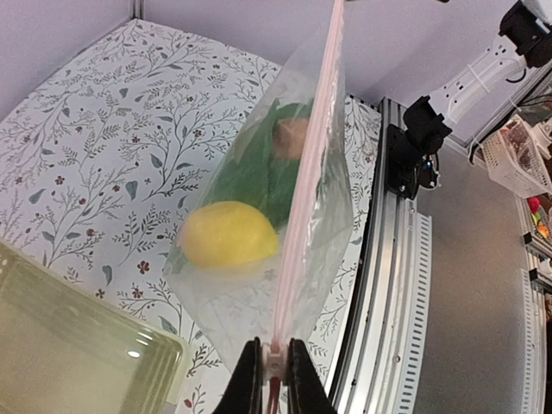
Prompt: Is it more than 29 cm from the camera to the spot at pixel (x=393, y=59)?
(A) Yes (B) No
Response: A

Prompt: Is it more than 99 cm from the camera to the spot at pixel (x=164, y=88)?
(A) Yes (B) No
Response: B

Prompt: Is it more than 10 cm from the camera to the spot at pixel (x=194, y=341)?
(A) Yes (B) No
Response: A

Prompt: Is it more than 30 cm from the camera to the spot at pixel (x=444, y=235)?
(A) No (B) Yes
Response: B

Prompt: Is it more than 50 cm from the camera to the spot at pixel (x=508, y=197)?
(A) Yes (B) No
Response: A

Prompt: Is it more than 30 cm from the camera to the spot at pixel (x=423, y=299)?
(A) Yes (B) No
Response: A

